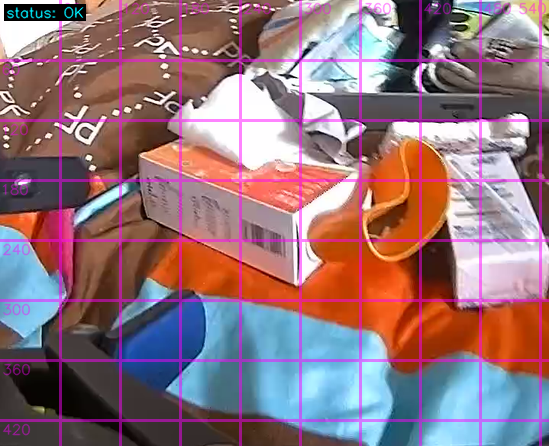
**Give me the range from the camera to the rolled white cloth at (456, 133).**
344 mm

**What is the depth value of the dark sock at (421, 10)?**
414 mm

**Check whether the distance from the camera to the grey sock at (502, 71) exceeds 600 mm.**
No

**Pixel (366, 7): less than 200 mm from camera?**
No

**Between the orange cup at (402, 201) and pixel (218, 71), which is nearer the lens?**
The orange cup at (402, 201)

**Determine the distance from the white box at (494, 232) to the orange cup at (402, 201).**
60 mm

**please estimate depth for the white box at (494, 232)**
299 mm

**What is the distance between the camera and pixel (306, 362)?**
259 mm

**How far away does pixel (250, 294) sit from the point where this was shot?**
310 mm

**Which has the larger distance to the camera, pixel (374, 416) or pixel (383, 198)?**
Pixel (383, 198)

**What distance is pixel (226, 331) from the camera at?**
289 mm

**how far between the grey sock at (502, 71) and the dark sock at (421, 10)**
83 mm

